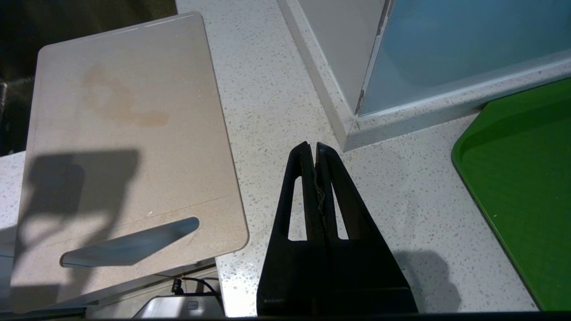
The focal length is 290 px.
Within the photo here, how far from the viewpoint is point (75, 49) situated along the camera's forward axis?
1.528 feet

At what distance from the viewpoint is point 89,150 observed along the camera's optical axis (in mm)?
389

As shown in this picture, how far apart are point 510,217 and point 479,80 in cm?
16.2

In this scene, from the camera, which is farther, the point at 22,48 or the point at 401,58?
the point at 22,48

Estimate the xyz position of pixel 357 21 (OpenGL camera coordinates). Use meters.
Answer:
(0.065, 0.123, -0.254)

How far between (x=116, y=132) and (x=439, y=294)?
0.446 metres

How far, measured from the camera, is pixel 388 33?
227 mm

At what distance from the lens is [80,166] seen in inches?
14.96

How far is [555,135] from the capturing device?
362 millimetres

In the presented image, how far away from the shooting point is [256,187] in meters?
0.357

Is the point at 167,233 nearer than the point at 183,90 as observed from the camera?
Yes

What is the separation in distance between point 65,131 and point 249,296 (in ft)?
1.122

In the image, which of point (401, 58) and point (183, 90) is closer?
point (401, 58)

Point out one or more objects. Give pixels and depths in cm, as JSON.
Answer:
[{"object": "cutting board", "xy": [125, 134], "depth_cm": 39.7}]

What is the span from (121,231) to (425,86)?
38.8 cm

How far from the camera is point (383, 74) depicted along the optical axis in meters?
0.274

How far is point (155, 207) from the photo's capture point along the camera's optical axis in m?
0.352

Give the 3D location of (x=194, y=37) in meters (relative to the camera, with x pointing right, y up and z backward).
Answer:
(-0.147, 0.199, -0.466)
